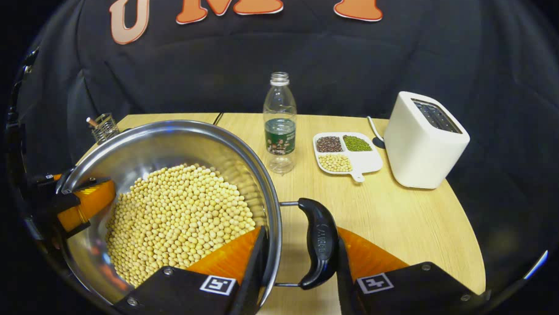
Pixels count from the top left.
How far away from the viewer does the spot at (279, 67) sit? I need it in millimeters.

roughly 606 mm

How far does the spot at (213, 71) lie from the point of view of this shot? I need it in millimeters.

roughly 619 mm

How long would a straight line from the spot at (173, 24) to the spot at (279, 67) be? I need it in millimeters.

roughly 428 mm

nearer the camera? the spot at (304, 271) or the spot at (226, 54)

the spot at (304, 271)

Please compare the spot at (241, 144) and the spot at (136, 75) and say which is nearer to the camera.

the spot at (241, 144)

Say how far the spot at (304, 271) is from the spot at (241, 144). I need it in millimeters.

roughly 229 mm

